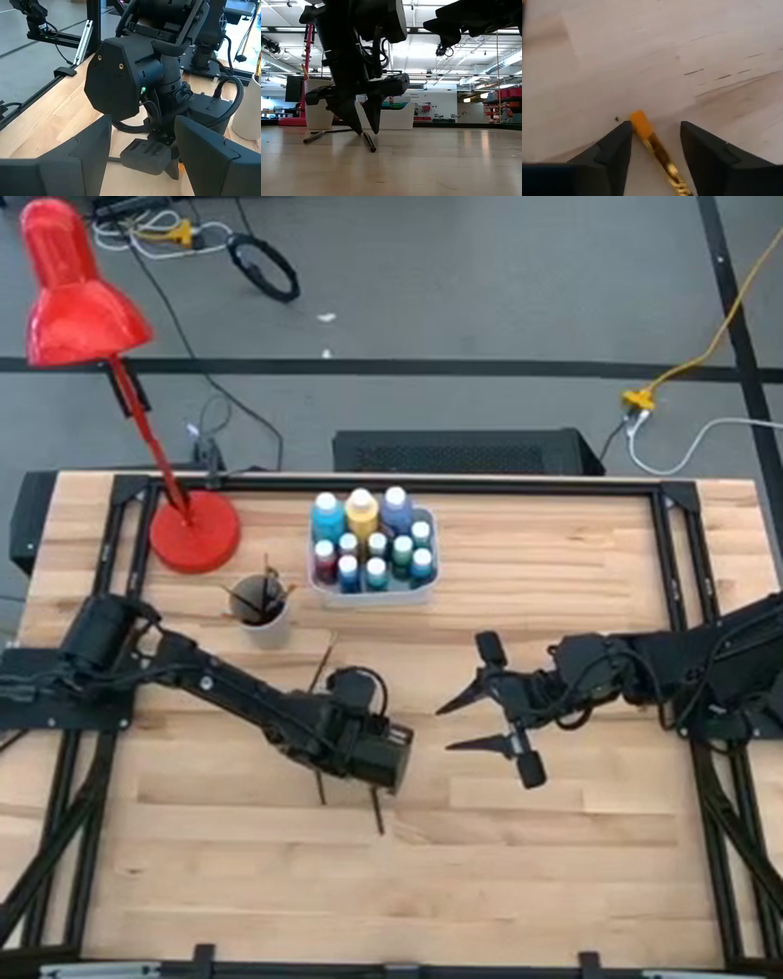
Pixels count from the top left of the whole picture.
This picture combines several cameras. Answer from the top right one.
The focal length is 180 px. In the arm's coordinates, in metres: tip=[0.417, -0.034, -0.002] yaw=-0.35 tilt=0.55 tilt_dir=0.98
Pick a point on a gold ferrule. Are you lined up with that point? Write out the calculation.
Gold ferrule: pixel (650, 141)
Spot straight below the gripper: (657, 130)
Error right in the picture ≈ -0.005 m
Error up in the picture ≈ -0.006 m
Picture right, in the arm's axes = (cos(yaw), sin(yaw)) = (cos(-0.35), sin(-0.35)) = (0.939, -0.343)
Picture up, in the arm's axes = (-sin(yaw), cos(yaw)) = (0.343, 0.939)
Move = error right × picture right + error up × picture up = -0.005 × (0.939, -0.343) + (-0.006) × (0.343, 0.939) = (-0.007, -0.004) m
New position = tip + move = (0.417, -0.034) + (-0.007, -0.004) = (0.410, -0.038) m
Length of the move = √((-0.007)² + (-0.004)²) = 0.008 m
Lined up (within 0.02 m)? 0.008 < 0.02, so yes
